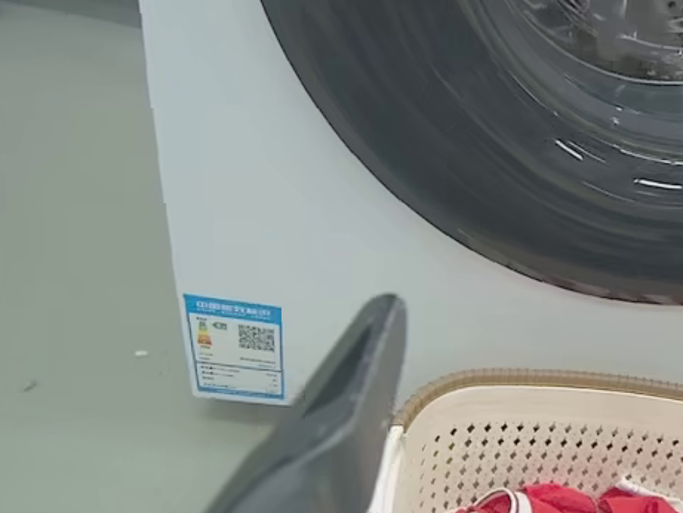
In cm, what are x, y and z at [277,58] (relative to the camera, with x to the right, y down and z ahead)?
(-3.6, -12.0, 47.0)

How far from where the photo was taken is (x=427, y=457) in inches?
20.72

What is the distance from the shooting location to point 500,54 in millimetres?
443

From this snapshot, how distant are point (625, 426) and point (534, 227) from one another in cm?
18.0

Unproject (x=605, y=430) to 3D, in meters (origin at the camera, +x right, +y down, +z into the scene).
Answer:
(0.201, 0.136, 0.529)

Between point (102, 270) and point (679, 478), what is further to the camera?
point (102, 270)

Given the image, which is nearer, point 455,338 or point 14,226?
point 455,338

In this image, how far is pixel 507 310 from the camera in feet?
1.843

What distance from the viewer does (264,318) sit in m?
0.612

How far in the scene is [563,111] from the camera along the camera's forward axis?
453 mm

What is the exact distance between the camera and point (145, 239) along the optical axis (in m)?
0.832

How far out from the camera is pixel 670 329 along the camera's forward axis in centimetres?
54.1

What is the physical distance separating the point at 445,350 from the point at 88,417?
0.295 metres

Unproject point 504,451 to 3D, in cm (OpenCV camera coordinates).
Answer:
(12.3, 15.1, 54.4)

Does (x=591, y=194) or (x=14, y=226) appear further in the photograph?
(x=14, y=226)

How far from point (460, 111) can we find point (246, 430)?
34.7 cm

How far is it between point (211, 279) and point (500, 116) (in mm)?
266

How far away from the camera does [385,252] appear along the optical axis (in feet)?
1.795

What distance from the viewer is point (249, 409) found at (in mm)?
669

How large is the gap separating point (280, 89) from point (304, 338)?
0.219 metres

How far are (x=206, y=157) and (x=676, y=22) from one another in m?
0.326
